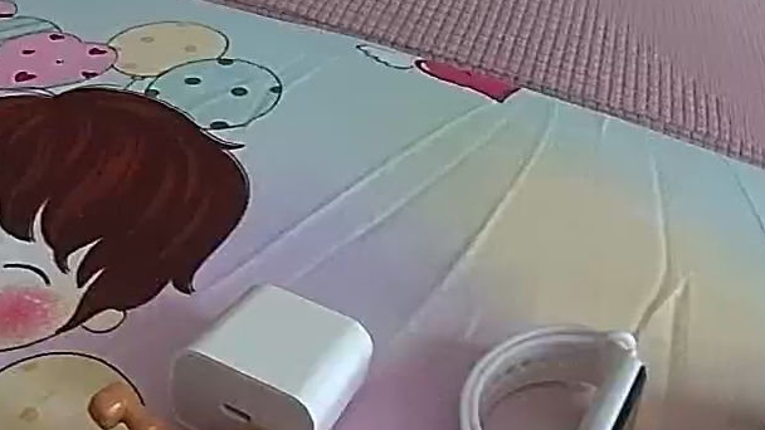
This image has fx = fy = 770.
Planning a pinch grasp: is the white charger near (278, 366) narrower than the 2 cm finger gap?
No.
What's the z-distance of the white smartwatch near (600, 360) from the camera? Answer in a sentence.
The white smartwatch near (600, 360) sits 21.6 cm from the camera.
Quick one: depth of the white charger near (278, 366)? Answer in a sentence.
In camera coordinates, the white charger near (278, 366) has a depth of 19.6 cm.
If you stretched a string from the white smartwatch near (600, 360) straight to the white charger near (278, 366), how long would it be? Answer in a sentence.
The Euclidean distance from the white smartwatch near (600, 360) to the white charger near (278, 366) measures 9.6 cm.
